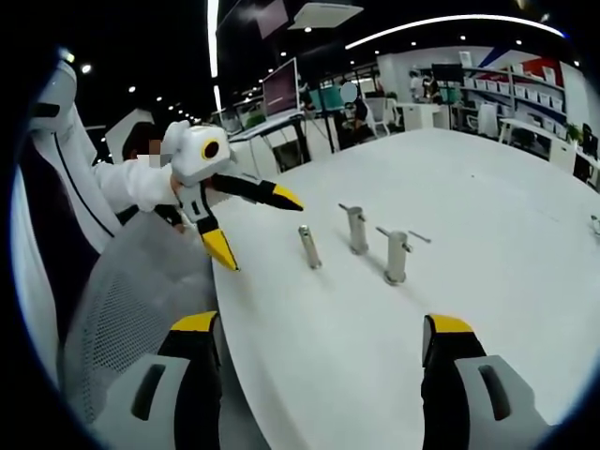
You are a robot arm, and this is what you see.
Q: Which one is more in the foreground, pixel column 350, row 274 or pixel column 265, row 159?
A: pixel column 350, row 274
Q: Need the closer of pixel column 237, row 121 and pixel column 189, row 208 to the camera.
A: pixel column 189, row 208
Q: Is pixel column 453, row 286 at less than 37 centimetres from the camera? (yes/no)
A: Yes.
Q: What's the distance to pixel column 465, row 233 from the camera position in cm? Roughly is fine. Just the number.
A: 23
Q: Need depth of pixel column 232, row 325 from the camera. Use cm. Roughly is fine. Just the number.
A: 21
